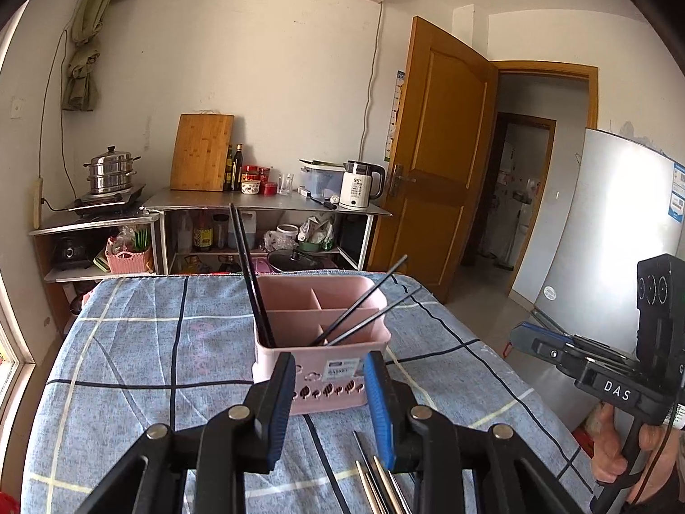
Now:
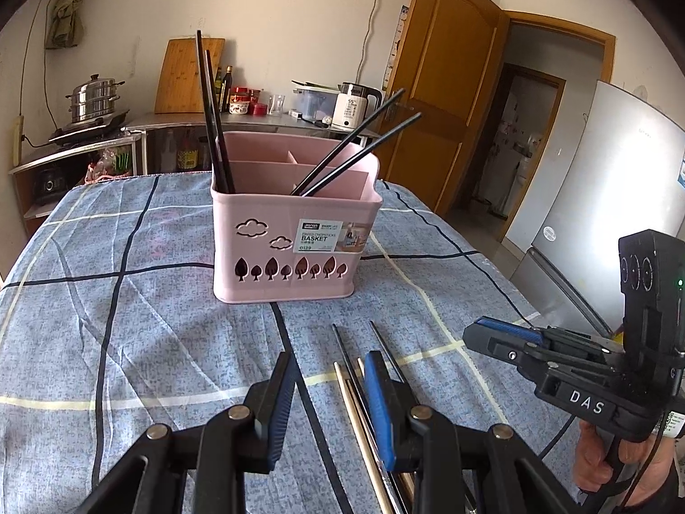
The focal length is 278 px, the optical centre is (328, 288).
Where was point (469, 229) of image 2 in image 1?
[476, 288]
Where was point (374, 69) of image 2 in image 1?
[375, 139]
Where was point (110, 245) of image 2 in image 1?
[156, 357]
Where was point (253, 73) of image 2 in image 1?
[261, 149]
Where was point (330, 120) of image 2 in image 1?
[338, 199]
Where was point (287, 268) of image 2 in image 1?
[317, 391]
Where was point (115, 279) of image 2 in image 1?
[168, 392]
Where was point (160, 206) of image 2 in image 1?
[194, 315]
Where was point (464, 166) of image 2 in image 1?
[467, 229]
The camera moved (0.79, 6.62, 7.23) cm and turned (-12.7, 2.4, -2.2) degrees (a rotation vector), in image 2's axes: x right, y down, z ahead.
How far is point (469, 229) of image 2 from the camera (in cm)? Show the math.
Same point in image 1: (476, 288)
Lens distortion: too large to triangulate
Depth ≈ 253.7 cm
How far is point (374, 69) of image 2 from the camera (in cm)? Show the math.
Same point in image 1: (375, 139)
Lens distortion: too large to triangulate
Depth ≈ 129.1 cm
